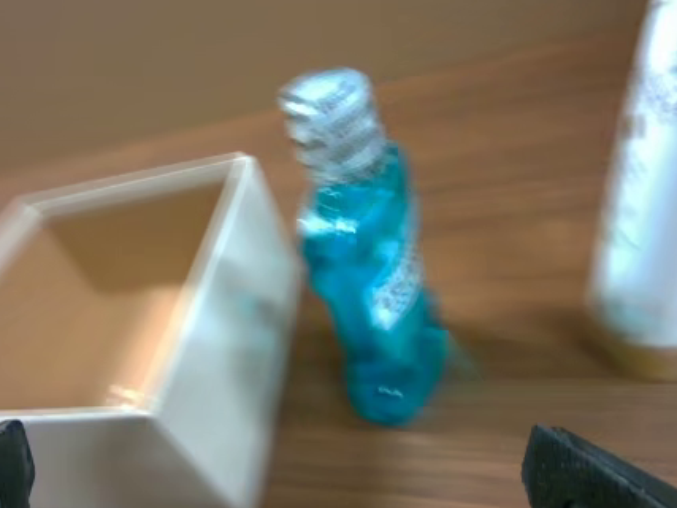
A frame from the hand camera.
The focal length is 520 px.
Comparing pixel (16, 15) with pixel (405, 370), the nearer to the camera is pixel (405, 370).
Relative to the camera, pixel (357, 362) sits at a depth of 0.261 metres.
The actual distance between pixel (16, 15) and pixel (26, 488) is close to 0.652 metres.
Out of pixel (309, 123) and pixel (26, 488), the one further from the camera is pixel (309, 123).
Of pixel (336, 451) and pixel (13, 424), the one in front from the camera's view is pixel (13, 424).
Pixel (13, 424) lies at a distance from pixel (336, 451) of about 0.206 metres.
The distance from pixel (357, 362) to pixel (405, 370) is 0.024 metres.
